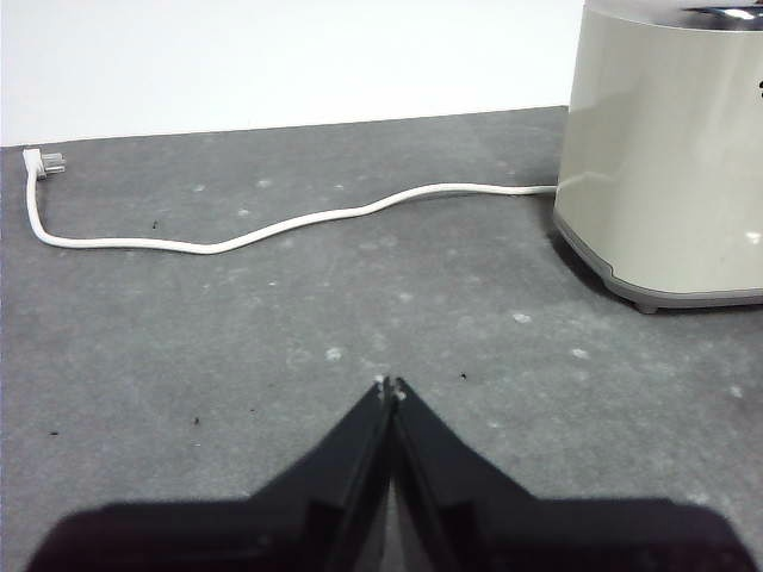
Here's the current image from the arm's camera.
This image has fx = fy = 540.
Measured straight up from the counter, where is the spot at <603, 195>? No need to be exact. approx. 70 mm
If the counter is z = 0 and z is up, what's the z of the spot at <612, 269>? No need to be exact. approx. 28 mm
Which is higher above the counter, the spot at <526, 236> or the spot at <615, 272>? the spot at <615, 272>
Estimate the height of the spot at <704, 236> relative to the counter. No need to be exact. approx. 62 mm
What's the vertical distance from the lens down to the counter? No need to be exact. approx. 213 mm
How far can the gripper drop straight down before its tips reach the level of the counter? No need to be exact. approx. 118 mm
